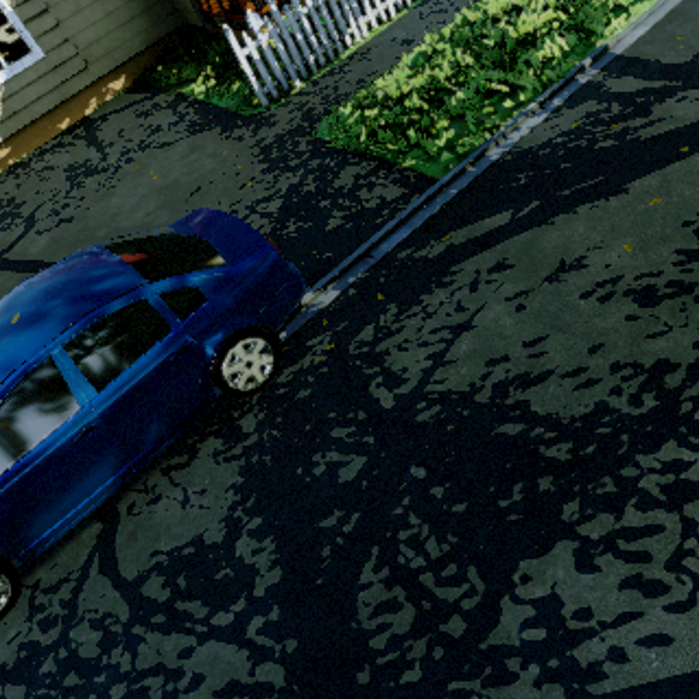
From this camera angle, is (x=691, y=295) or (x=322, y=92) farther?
(x=322, y=92)

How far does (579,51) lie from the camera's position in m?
8.60

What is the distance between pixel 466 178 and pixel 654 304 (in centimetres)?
305

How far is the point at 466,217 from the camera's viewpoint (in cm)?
709

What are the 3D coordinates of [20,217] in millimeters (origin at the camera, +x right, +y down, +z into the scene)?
(-4829, -1927, 11347)

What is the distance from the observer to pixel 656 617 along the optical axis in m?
3.61

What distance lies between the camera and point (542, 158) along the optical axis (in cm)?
728

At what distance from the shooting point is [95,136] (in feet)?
41.5

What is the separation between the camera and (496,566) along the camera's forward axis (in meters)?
4.23

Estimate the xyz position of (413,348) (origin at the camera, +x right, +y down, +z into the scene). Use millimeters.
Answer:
(585, 5, 6013)

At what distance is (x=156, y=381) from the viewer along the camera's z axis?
5811 mm

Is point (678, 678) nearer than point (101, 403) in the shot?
Yes

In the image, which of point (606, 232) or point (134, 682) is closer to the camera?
point (134, 682)

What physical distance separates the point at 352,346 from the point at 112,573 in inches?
106

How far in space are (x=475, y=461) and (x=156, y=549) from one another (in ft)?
8.60

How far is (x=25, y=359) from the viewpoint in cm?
550

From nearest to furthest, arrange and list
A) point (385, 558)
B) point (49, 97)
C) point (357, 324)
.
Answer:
1. point (385, 558)
2. point (357, 324)
3. point (49, 97)

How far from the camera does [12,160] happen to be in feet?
44.1

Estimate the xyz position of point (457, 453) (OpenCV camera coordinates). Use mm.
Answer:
(810, 767, 5005)

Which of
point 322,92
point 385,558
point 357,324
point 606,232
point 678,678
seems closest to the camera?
point 678,678

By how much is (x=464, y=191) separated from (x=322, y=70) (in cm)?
471

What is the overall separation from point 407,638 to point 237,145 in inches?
313

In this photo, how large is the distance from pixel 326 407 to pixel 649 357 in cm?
263
